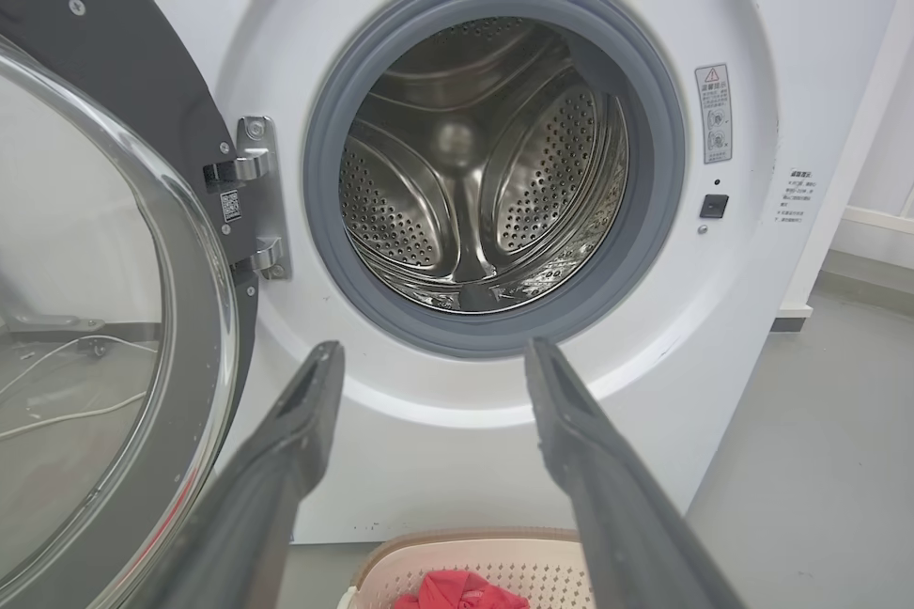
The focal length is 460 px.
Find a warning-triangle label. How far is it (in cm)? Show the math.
Position in the image: (715, 114)
Endpoints: (710, 66), (721, 161)
Apparent size = sqrt((721 - 710)^2 + (161 - 66)^2) = 96 px
Actual size: about 8.1 cm
Depth = focal length * actual size / apparent size = 460 * 8.1 / 96 = 38.8 cm
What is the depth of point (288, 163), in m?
0.398
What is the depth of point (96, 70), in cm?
23.8
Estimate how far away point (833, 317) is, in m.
1.317
